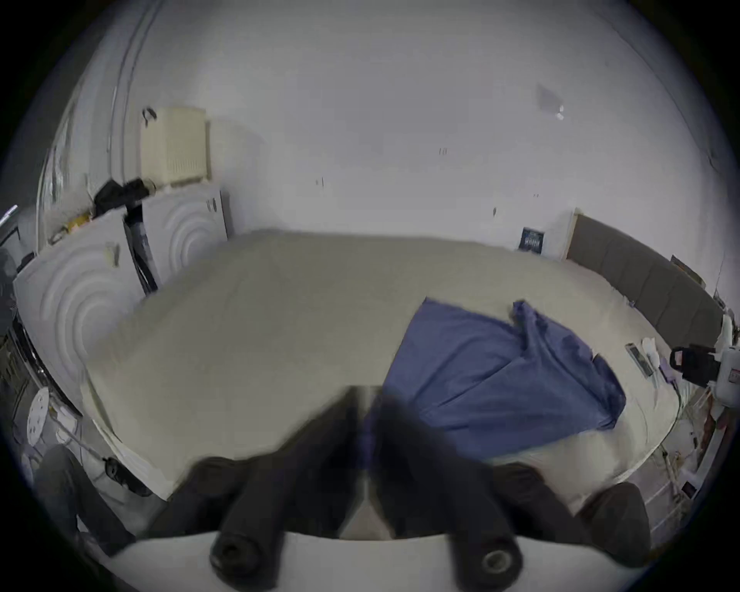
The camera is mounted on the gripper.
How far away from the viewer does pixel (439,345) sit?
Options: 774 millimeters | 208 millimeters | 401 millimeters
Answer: 401 millimeters
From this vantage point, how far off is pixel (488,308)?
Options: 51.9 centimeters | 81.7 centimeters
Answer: 51.9 centimeters
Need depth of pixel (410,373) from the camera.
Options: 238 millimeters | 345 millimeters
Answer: 345 millimeters
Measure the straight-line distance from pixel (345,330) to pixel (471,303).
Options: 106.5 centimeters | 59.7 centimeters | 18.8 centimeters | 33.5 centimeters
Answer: 33.5 centimeters
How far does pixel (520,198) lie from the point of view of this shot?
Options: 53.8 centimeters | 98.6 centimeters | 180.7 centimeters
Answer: 98.6 centimeters
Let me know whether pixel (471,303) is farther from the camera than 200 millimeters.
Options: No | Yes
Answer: Yes
